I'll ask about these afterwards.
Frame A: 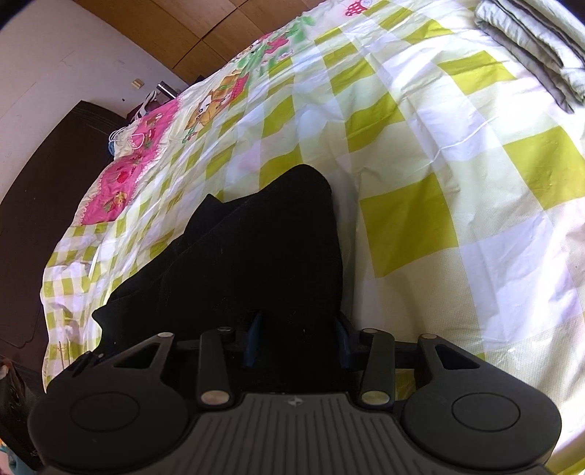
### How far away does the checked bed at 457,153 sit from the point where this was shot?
Estimated at 13.9 cm.

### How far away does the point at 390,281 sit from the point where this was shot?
Approximately 13.8 cm.

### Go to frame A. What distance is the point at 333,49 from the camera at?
Its depth is about 33.4 cm.

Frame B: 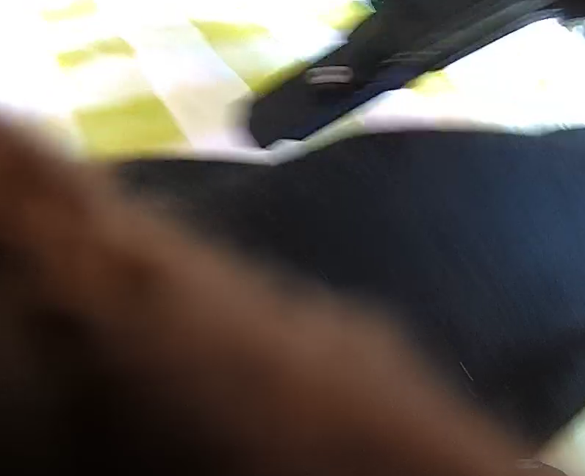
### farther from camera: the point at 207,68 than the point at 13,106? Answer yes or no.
Yes.

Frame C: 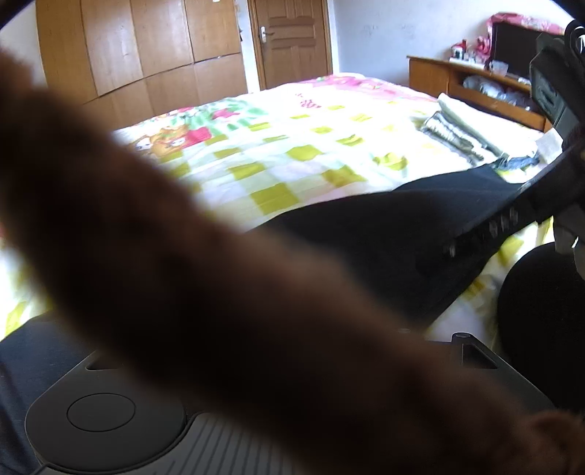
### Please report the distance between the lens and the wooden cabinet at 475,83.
Roughly 103.2 cm.

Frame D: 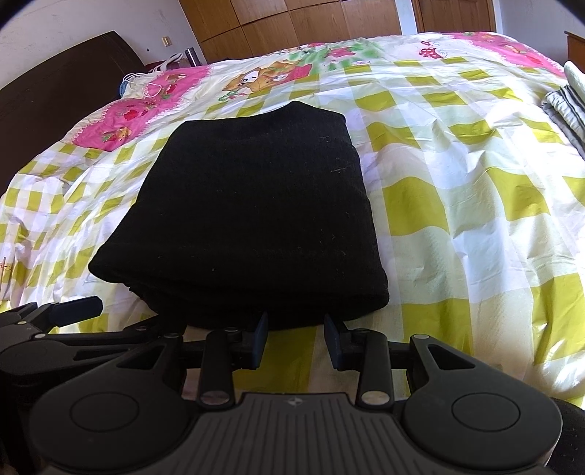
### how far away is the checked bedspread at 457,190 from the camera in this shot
19.2 cm, roughly.

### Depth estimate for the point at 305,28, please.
Estimated at 163.6 cm.

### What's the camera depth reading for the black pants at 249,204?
The camera is 19.0 cm from the black pants at 249,204.

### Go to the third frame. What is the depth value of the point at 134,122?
Approximately 181.2 cm.

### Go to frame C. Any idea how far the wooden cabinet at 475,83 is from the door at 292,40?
That's roughly 216.3 cm.

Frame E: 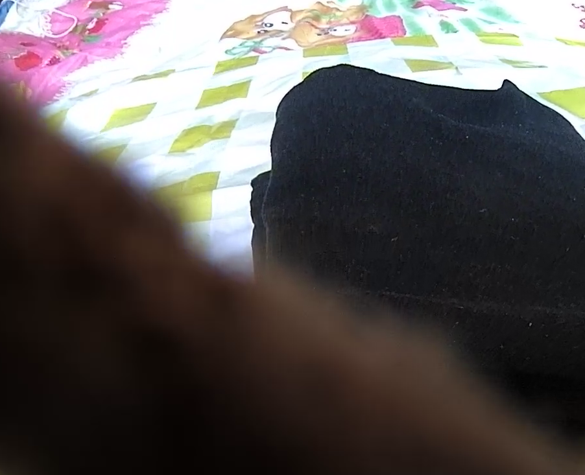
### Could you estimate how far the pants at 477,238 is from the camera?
17.6 cm from the camera.

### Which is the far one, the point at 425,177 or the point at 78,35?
The point at 78,35 is the farther one.

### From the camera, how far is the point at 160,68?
It's about 65.3 cm away.

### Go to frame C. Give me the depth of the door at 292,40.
Roughly 234.6 cm.

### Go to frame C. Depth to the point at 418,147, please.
Close to 43.5 cm.

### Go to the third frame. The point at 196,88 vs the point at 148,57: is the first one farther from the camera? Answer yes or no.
Yes.

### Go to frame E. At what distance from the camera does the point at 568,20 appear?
I'd estimate 63.7 cm.

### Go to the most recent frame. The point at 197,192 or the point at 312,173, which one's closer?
It looks like the point at 312,173 is nearer.

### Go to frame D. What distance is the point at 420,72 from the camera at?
It's about 38.9 cm away.

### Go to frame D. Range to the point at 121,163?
The camera is 52.2 cm from the point at 121,163.

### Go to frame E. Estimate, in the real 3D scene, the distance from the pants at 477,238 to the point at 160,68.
59.7 cm

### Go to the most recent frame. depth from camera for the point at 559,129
It's about 26.2 cm away.

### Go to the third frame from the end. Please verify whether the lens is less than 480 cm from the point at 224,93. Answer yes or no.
Yes.

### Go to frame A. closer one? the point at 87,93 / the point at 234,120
Should be the point at 234,120.

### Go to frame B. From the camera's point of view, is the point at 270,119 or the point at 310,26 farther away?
Farther: the point at 310,26

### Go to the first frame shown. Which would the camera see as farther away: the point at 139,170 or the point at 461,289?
The point at 139,170 is more distant.

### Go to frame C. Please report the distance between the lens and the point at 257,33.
The depth is 215.7 cm.

